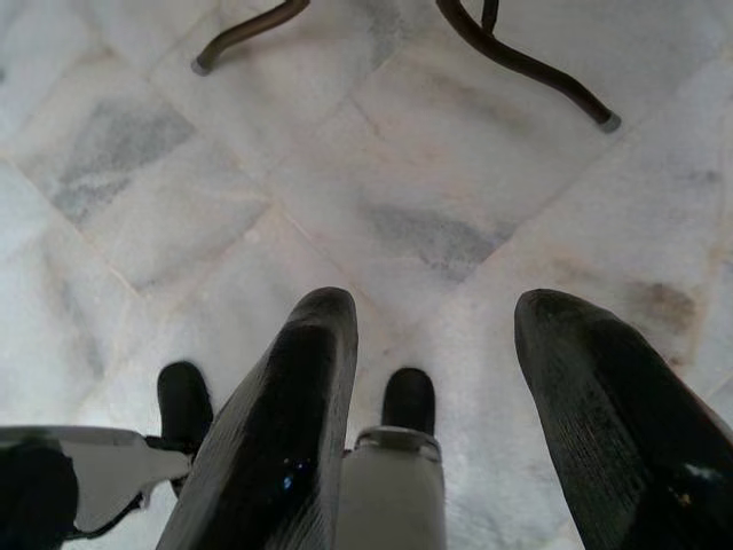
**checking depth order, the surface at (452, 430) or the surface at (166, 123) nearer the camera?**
The surface at (452, 430).

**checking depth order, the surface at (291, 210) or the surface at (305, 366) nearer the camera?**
The surface at (305, 366).

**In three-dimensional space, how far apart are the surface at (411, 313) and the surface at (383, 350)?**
Approximately 6.6 centimetres.

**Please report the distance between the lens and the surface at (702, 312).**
Approximately 61.8 centimetres.

